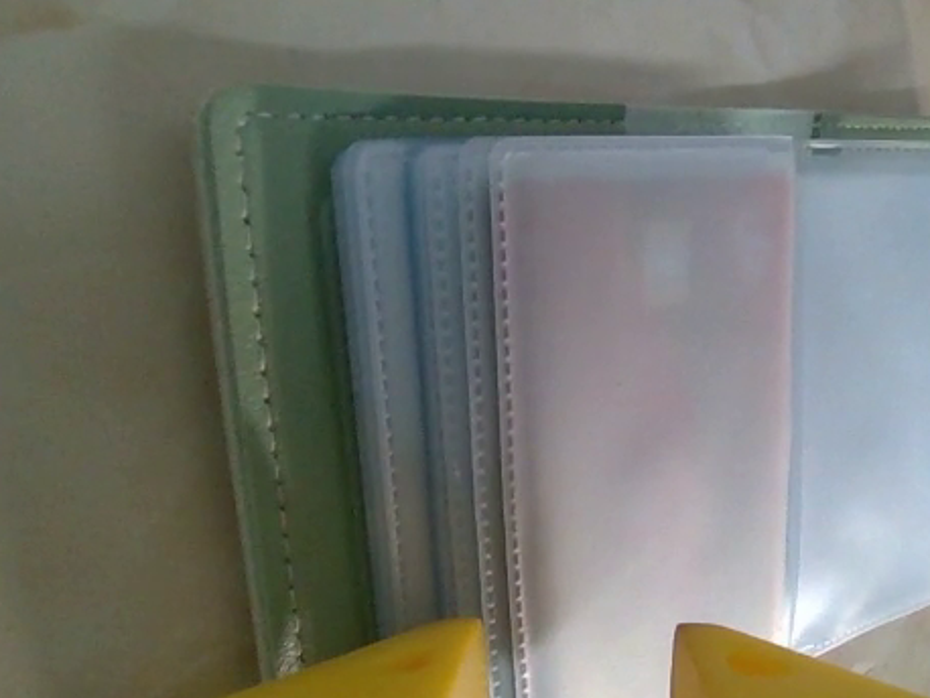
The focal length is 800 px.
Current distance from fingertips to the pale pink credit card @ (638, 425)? 2.9 cm
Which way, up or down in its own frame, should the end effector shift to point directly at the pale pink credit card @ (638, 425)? up
